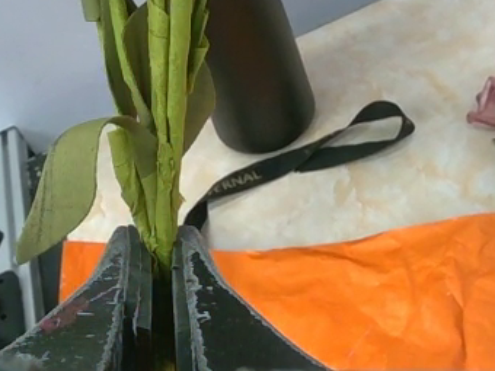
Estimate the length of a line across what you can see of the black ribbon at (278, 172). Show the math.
Physical size ≈ 21.4 cm
Opposite edges: (188, 214), (404, 114)
Size in the image = √((404 − 188)² + (214 − 114)²) = 238 px
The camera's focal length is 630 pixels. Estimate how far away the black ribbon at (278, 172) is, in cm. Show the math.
Depth = focal length × physical size ÷ size in the image = 630 × 21.4 ÷ 238 = 56.6 cm
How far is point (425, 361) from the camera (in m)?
0.423
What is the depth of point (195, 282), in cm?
10.5
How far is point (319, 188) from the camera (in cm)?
54.7
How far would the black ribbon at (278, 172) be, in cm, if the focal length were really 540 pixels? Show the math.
Depth = focal length × physical size ÷ size in the image = 540 × 21.4 ÷ 238 = 48.6 cm
